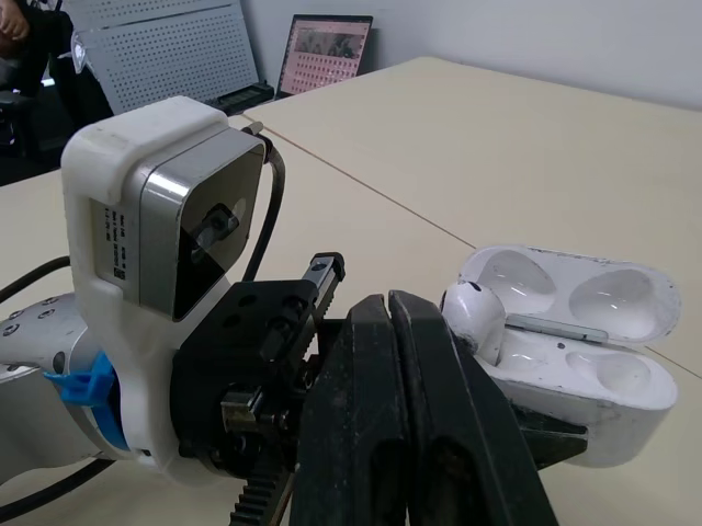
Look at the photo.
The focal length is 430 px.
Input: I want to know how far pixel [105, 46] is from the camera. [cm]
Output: I'd say 105.6 centimeters.
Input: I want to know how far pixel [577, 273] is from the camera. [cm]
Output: I'd say 10.0 centimeters.
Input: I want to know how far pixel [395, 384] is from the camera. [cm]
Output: I'd say 6.5 centimeters.
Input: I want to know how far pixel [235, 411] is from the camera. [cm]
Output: I'd say 10.8 centimeters.
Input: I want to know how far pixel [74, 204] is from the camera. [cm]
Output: I'd say 9.1 centimeters.
